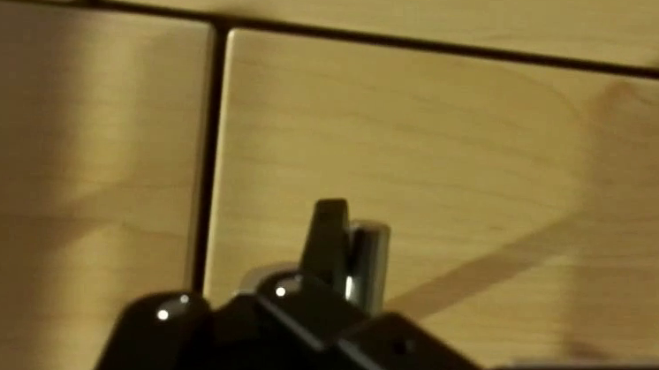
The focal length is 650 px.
| estimated depth of the spot at column 314, row 83 (mm) | 191 |
| measured depth of the spot at column 208, row 220 (mm) | 202 |
| the spot at column 397, row 176 observed depth (mm) | 193 |
| the spot at column 541, row 212 or the spot at column 193, row 318 in front | spot at column 193, row 318 |
| viewer distance to the spot at column 208, row 153 (mm) | 198 |
| the spot at column 56, row 45 z-depth (mm) | 190 |
